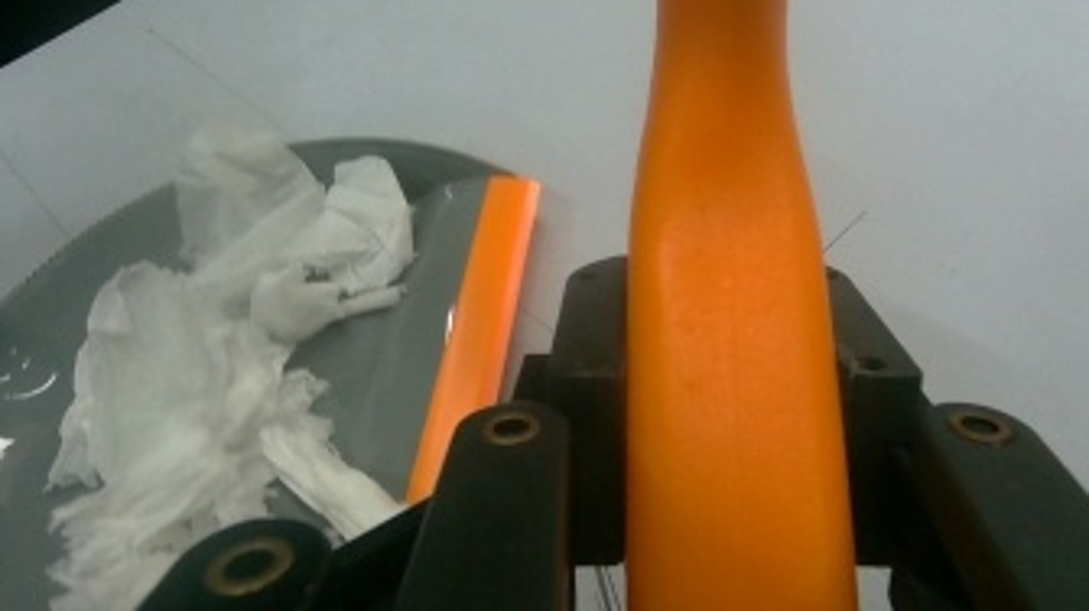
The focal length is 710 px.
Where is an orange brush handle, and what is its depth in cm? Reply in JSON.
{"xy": [739, 502], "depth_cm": 7.0}
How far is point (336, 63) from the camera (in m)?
0.331
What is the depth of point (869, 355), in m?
0.081
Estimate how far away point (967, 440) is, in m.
0.070
